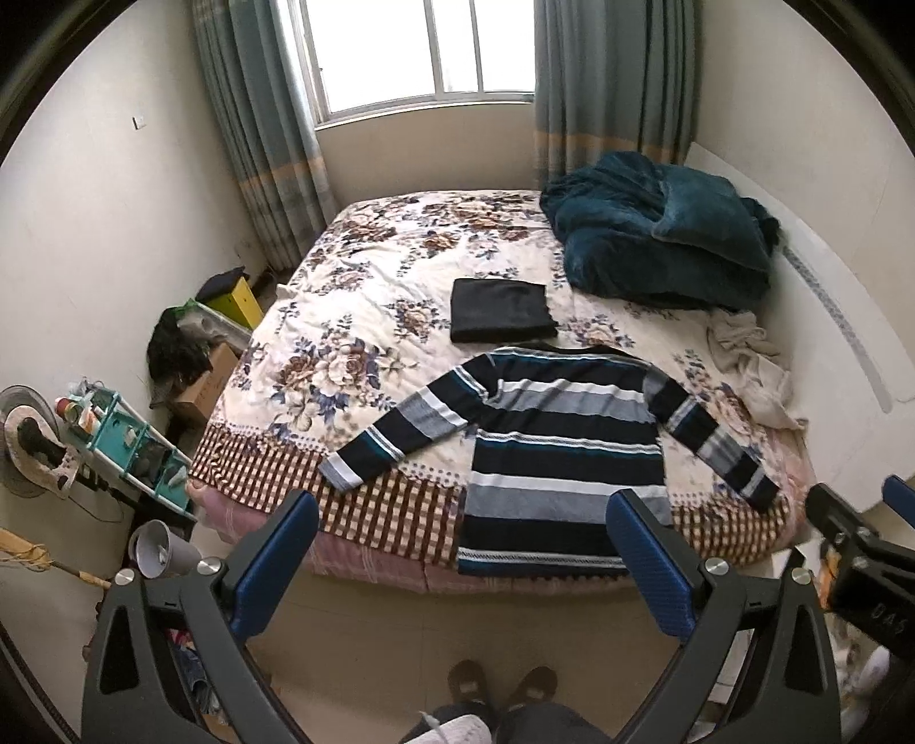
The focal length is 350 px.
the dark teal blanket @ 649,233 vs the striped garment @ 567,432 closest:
the striped garment
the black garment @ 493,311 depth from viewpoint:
96.1 centimeters
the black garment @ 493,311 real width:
27.7 centimeters
